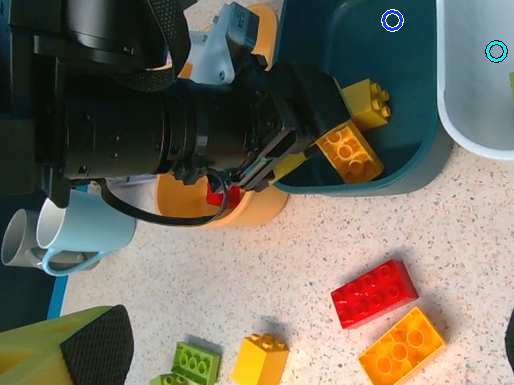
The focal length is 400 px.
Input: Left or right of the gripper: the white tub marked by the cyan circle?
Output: right
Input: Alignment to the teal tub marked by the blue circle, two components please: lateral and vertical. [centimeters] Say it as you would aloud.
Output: right: eight centimetres, then up: four centimetres
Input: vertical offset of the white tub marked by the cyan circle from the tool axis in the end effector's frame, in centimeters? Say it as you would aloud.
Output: up: two centimetres
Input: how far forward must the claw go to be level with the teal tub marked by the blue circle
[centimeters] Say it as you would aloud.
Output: thirty-five centimetres
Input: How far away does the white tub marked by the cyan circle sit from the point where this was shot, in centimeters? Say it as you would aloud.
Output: thirty-two centimetres
